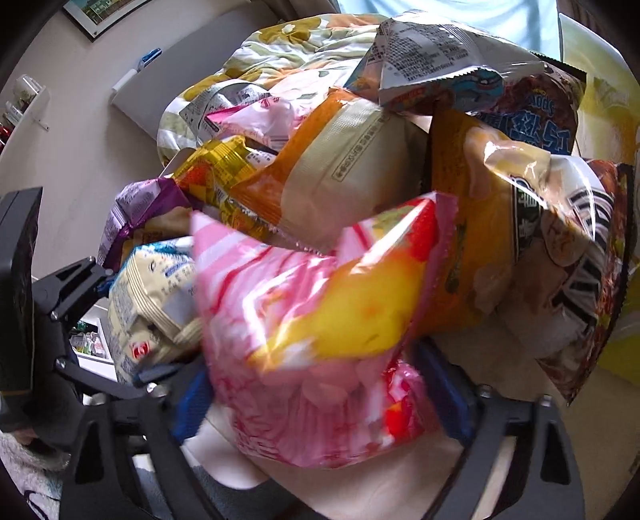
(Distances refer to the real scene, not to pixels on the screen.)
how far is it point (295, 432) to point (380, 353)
My estimate is 36 millimeters.
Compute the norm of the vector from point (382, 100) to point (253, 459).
Around 201 millimeters.
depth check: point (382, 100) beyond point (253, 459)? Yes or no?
No
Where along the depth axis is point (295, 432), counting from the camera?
Roughly 62 millimeters from the viewpoint.
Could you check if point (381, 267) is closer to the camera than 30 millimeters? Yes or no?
No
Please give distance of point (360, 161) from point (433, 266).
About 52 millimeters.
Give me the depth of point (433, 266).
Approximately 72 millimeters.
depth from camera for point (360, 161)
Close to 92 millimeters.
